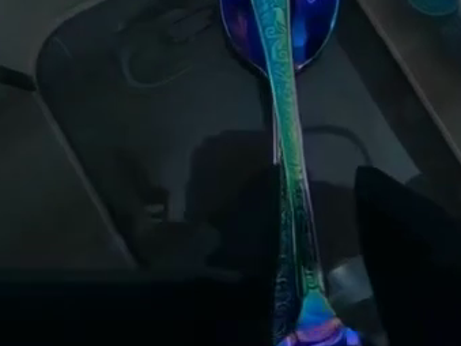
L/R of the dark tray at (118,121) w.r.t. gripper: Left
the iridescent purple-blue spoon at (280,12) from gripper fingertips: 0.05 m
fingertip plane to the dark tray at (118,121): 0.04 m
